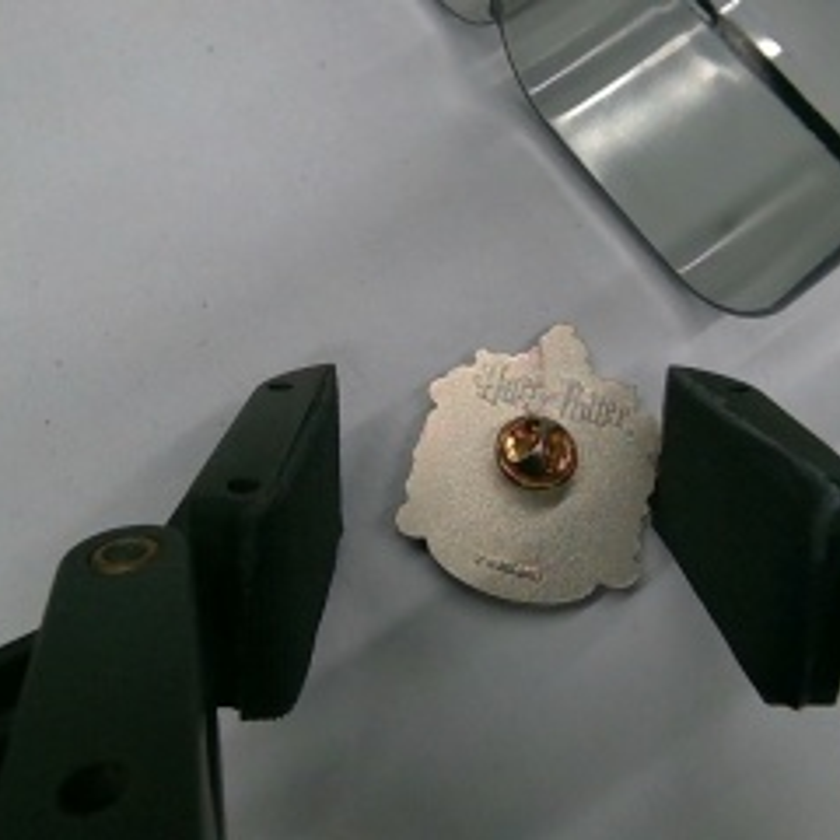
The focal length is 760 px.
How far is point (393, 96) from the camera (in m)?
0.12
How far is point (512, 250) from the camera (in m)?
0.12
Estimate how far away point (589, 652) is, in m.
0.10
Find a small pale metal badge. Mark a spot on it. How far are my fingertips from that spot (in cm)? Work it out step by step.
Where the fingertips would meet: pixel (516, 470), depth ≈ 11.4 cm
Small pale metal badge: pixel (537, 449), depth ≈ 10.7 cm
Forward = object depth - fingertip depth = 10.7 - 11.4 = -0.7 cm
Right of the fingertips ≈ 0.2 cm
Down from the fingertips ≈ -0.3 cm
Distance = √(forward² + right² + down²) = √((-0.7)² + 0.2² + (-0.3)²) = 0.8 cm
